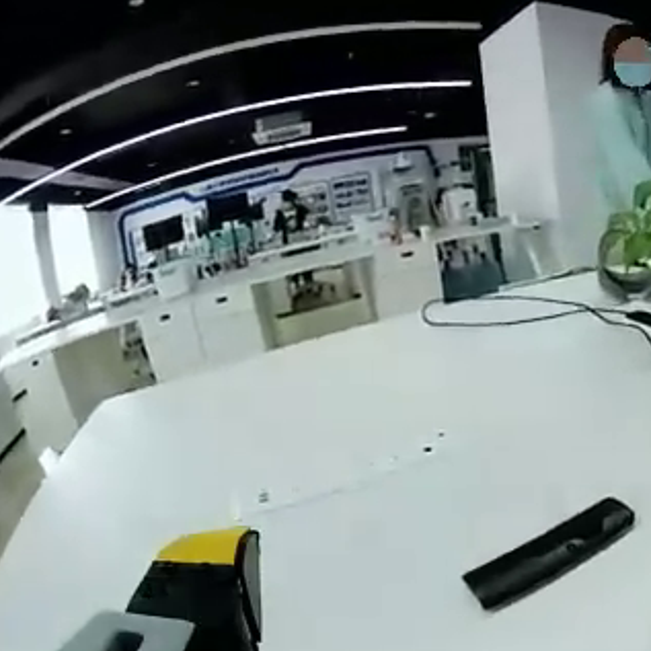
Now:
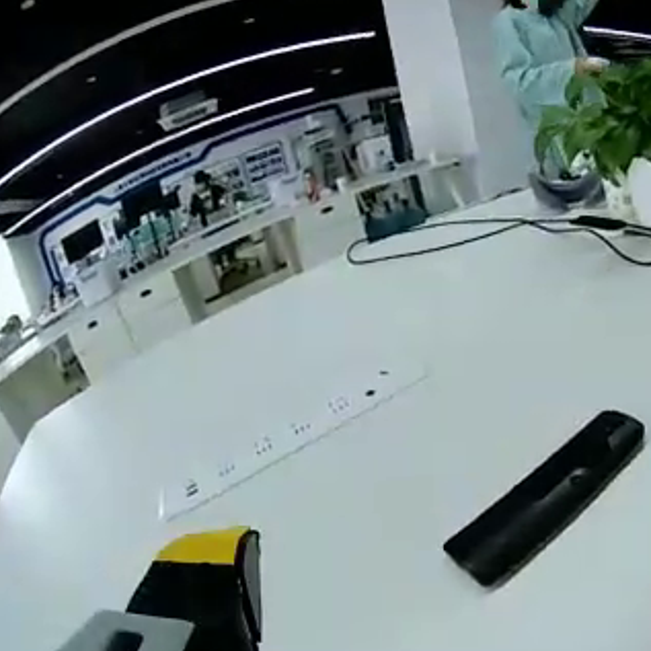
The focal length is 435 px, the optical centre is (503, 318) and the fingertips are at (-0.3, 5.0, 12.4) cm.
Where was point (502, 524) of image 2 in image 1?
[508, 568]
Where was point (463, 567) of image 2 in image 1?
[475, 595]
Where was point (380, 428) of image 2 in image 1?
[418, 483]
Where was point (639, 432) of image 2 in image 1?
[630, 518]
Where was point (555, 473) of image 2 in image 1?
[554, 540]
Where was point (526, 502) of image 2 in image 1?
[529, 555]
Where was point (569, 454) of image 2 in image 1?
[570, 528]
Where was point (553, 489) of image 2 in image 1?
[551, 551]
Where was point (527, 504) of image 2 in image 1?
[529, 557]
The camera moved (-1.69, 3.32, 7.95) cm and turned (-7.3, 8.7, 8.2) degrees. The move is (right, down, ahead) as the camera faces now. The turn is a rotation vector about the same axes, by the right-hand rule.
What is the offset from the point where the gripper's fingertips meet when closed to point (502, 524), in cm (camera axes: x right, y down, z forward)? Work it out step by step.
Match in image 1: (508, 568)
Lens distortion: too large to triangulate
Depth ≈ 22.4 cm
Right of the camera ≈ -0.1 cm
Down from the camera ≈ 11.5 cm
Offset = (right, down, depth) - fingertips = (-0.1, 11.5, 22.4) - (-0.3, 5.0, 12.4) = (0.2, 6.5, 10.0) cm
Between the fingers? no
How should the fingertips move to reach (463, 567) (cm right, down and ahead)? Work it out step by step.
Match in image 1: (475, 595)
Lens distortion: too large to triangulate
Depth ≈ 20.7 cm
Right of the camera ≈ -2.2 cm
Down from the camera ≈ 13.5 cm
Offset = (right, down, depth) - fingertips = (-2.2, 13.5, 20.7) - (-0.3, 5.0, 12.4) = (-1.9, 8.5, 8.3) cm
Between the fingers? no
